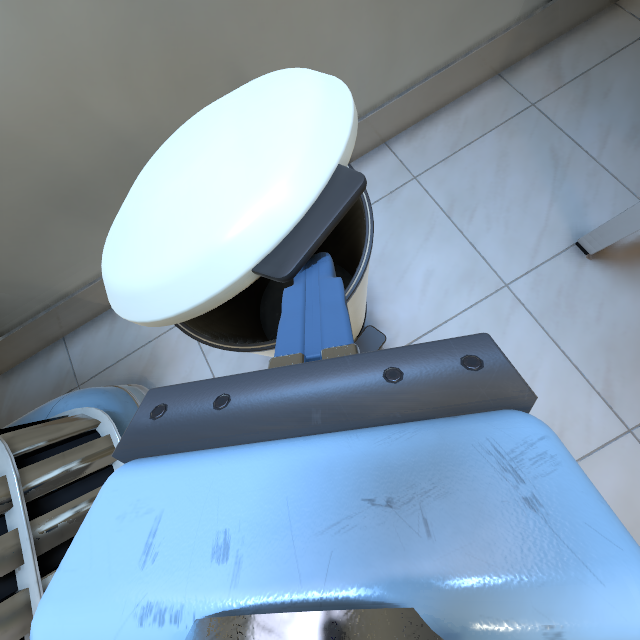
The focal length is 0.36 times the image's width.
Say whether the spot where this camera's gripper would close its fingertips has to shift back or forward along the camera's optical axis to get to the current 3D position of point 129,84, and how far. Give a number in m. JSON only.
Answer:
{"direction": "forward", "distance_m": 0.197}

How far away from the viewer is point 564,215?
0.56 meters

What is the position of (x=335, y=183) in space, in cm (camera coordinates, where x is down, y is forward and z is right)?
(-7.3, 13.8, 0.8)

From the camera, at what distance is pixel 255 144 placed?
0.15m

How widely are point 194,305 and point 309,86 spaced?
154 millimetres

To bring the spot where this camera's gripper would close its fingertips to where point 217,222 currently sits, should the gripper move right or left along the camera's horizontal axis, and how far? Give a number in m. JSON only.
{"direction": "left", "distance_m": 0.054}

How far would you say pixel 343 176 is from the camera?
5.41 inches

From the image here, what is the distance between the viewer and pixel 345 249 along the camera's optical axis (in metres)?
0.48

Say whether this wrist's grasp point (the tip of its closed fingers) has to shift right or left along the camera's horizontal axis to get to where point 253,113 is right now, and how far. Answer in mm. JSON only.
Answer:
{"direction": "left", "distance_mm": 40}

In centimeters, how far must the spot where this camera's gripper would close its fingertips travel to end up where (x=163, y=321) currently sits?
10.0

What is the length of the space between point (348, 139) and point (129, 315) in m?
0.18

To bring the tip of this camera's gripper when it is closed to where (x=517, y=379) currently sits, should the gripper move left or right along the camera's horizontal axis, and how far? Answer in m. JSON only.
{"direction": "right", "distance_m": 0.042}

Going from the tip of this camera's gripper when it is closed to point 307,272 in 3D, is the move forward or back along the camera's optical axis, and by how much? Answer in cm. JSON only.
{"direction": "back", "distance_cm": 2.3}

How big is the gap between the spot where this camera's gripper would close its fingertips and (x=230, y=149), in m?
0.09

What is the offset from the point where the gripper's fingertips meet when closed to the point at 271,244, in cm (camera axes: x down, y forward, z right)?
(-1.4, -1.4, -2.4)

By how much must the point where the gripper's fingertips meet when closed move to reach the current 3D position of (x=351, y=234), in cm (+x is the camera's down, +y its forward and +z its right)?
(-10.3, 24.0, 4.9)

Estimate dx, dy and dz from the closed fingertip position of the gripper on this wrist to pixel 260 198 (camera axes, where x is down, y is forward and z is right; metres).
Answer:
(-0.038, -0.015, -0.030)

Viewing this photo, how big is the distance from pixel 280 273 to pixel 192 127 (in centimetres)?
15.7

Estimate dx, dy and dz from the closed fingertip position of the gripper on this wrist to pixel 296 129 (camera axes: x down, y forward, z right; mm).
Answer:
(-81, -6, -12)

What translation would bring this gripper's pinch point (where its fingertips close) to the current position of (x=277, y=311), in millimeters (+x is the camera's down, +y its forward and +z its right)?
(6, 438, -95)
